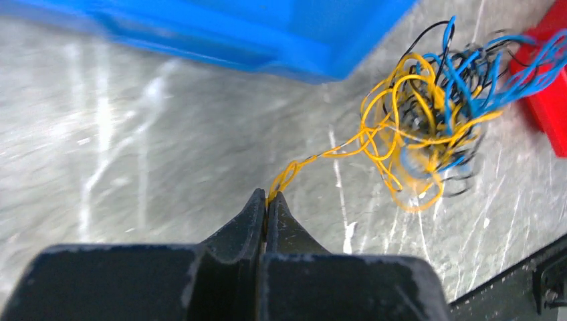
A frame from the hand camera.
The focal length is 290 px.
What's the spatial distance between the spot at pixel (268, 126) and the spot at pixel (393, 73)? Answer in cm. Format: JSON
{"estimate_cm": 10.9}
For the spot at pixel (393, 73) and the spot at pixel (57, 46), whose distance to the camera is larger? Format: JSON
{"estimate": "spot at pixel (393, 73)"}
The spot at pixel (99, 28) is how far from the camera? Answer in cm. Format: JSON
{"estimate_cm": 11.8}
What's the depth of the spot at pixel (268, 126) in this frame? Answer in cm. Format: JSON
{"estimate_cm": 19.8}
Which is nearer to us in this shot, the spot at pixel (163, 97) or the spot at pixel (313, 243)? Format: JSON
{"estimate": "spot at pixel (313, 243)"}
Can you tell if the spot at pixel (170, 224) is more than 9 centimeters away from the camera? Format: JSON
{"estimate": true}
Please determine how far apart the spot at pixel (99, 28) and the spot at pixel (313, 243) are. Answer in cm. Format: JSON
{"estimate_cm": 12.1}
